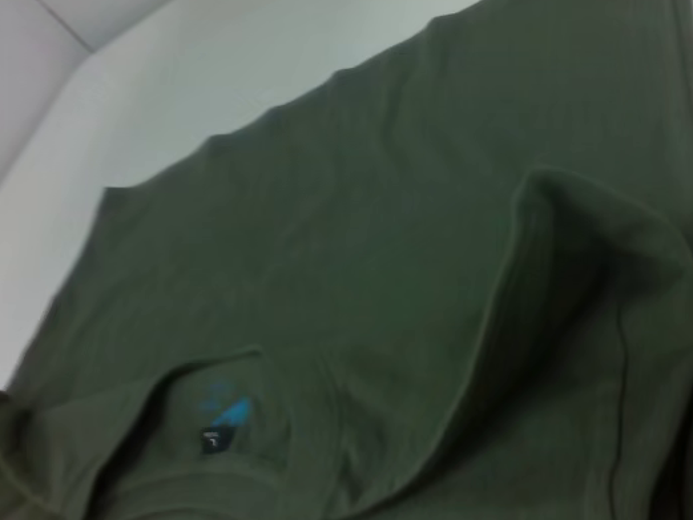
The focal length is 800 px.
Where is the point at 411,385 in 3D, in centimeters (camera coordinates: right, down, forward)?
(2.9, 5.7, 36.2)

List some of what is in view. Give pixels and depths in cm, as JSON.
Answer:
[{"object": "shirt", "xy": [373, 253], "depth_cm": 45.1}]

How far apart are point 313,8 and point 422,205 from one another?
0.391 m

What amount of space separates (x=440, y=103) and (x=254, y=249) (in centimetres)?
15.6

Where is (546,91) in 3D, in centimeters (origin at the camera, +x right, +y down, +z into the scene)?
(11.0, -9.3, 44.7)

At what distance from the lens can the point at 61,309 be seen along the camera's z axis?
2.265ft

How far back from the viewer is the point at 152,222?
68.6 cm

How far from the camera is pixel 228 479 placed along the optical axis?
0.405 meters

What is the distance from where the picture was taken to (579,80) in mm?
433

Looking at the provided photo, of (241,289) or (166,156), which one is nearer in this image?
(241,289)

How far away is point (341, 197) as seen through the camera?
0.515 meters

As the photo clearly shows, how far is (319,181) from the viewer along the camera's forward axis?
0.547 metres

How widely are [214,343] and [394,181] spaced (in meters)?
0.148

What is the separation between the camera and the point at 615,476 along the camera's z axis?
27.1cm

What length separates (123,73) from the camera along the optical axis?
42.39 inches

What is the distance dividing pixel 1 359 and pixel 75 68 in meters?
0.621

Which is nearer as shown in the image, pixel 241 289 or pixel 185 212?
pixel 241 289

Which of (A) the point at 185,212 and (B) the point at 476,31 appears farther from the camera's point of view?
(A) the point at 185,212
